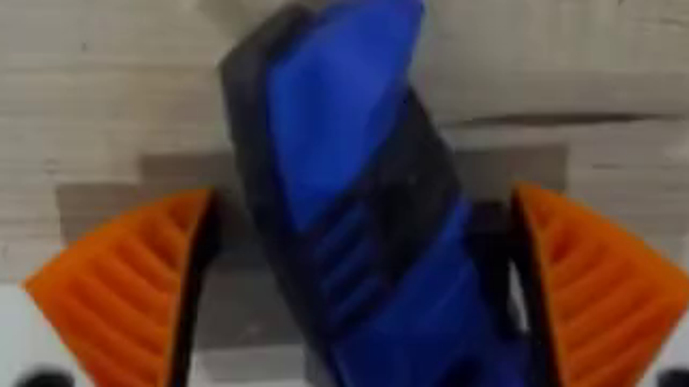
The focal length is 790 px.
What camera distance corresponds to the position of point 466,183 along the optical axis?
7.78 inches

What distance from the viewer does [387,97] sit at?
7.12 inches

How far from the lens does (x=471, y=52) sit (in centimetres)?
18.3

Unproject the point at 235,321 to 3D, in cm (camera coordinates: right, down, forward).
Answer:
(-2.9, 3.4, 21.0)

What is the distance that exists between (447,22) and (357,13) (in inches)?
0.81

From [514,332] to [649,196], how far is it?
0.051 metres

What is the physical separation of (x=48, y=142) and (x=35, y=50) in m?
0.022

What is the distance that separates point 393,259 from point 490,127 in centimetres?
4.0

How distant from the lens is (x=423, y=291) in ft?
0.618

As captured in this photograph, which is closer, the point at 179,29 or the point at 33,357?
the point at 33,357

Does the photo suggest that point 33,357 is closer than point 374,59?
Yes

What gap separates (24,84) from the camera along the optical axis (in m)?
0.176

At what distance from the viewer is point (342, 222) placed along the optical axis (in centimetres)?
18.2

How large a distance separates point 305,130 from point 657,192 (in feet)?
0.313

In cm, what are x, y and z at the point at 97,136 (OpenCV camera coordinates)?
(-5.7, -1.3, 18.3)

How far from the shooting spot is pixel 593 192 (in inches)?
7.99

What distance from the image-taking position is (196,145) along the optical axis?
0.610 ft

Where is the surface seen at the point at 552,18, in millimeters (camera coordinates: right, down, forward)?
(48, -41, 181)

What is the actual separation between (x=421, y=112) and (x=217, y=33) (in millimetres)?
52

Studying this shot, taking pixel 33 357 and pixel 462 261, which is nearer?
pixel 33 357

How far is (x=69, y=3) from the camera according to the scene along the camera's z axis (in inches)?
6.65
